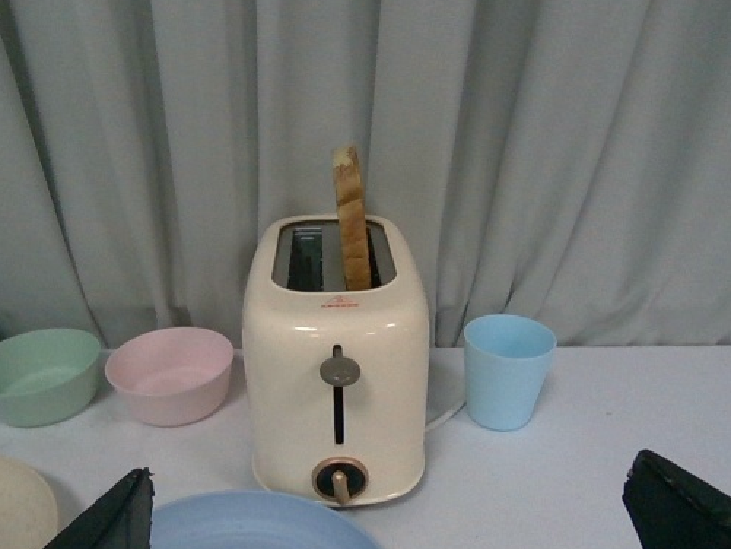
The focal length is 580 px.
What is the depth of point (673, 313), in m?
0.603
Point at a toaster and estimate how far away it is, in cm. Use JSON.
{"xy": [336, 356], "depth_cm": 35.9}
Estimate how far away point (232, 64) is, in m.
0.484
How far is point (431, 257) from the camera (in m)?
0.549
